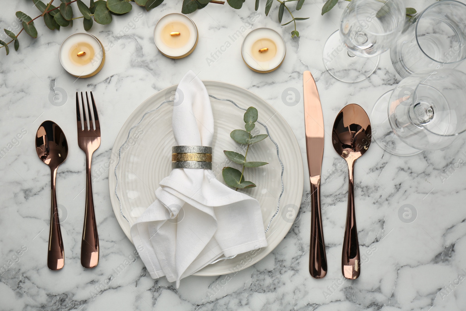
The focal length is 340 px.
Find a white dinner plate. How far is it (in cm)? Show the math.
Position in the image: (156, 160)
Opposite edges: (114, 147), (301, 178)
Span in the image = √((301 - 114)² + (178 - 147)²) = 190 px
Physical span ≈ 21.0 cm
Depth = focal length × physical span / span in the image = 340 × 21.0 / 190 = 37.6 cm
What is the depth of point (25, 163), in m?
0.404
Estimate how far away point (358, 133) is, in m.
0.384
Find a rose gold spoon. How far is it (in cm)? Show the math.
Position in the image: (350, 151)
Opposite edges: (350, 278), (351, 103)
Span in the image = √((351 - 350)² + (278 - 103)²) = 175 px
Physical span ≈ 19.8 cm
Depth = focal length × physical span / span in the image = 340 × 19.8 / 175 = 38.5 cm
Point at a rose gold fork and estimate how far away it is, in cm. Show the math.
Position in the image: (88, 149)
Opposite edges: (86, 91), (90, 266)
Span in the image = √((90 - 86)² + (266 - 91)²) = 175 px
Physical span ≈ 20.1 cm
Depth = focal length × physical span / span in the image = 340 × 20.1 / 175 = 39.1 cm
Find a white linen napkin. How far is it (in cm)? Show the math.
Position in the image: (194, 203)
Opposite edges: (177, 286), (198, 77)
Span in the image = √((198 - 177)² + (286 - 77)²) = 210 px
Physical span ≈ 21.8 cm
Depth = focal length × physical span / span in the image = 340 × 21.8 / 210 = 35.3 cm
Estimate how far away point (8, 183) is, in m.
0.403
